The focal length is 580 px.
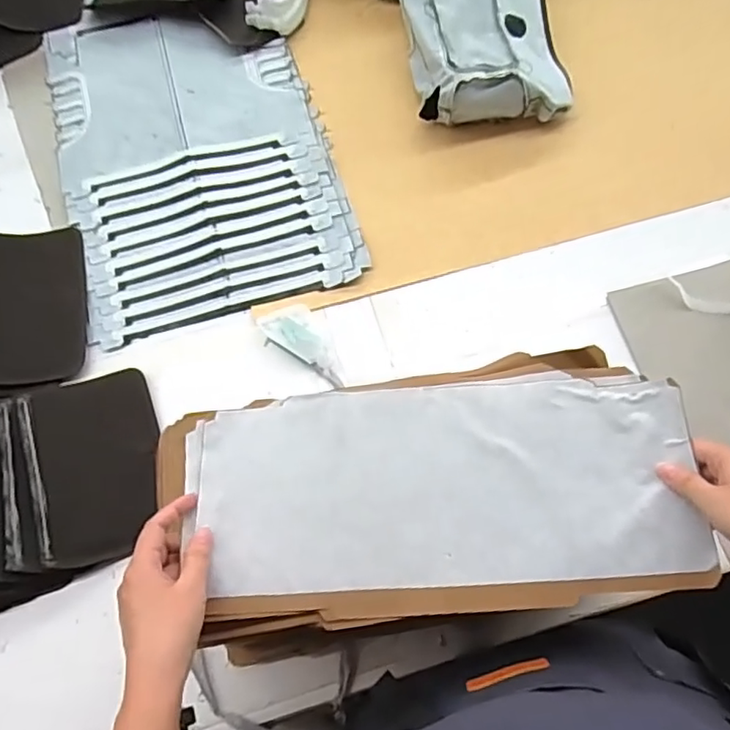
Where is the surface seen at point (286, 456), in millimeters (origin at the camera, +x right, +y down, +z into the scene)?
(-71, 83, 524)

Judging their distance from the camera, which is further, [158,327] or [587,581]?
[158,327]

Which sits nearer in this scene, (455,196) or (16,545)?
(16,545)

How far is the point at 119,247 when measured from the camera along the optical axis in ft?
2.639

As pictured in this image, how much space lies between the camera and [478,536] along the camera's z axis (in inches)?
19.06

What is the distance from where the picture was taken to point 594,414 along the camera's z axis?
50.6cm

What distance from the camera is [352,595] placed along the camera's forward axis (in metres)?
0.475

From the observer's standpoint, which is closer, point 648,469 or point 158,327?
point 648,469

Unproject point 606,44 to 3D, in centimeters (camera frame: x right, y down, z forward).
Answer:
(36.8, -48.8, 86.5)

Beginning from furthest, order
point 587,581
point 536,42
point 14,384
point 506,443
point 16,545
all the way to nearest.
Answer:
1. point 536,42
2. point 14,384
3. point 16,545
4. point 506,443
5. point 587,581

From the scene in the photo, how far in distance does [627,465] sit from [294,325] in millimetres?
438

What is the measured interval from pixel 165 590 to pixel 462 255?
0.551m

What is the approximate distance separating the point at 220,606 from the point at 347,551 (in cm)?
10.8

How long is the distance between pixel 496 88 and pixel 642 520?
1.942 ft

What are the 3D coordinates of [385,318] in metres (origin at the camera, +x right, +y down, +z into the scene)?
(0.028, -0.061, 0.766)

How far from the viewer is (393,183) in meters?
0.818

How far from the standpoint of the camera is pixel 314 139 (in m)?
0.839

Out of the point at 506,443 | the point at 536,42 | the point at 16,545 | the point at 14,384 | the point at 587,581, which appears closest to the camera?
the point at 587,581

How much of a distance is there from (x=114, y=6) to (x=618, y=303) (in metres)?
0.893

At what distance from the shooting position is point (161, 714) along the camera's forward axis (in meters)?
0.381

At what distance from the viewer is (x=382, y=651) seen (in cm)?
62.0

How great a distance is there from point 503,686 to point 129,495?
1.559 ft

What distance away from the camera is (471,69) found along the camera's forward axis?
762 mm
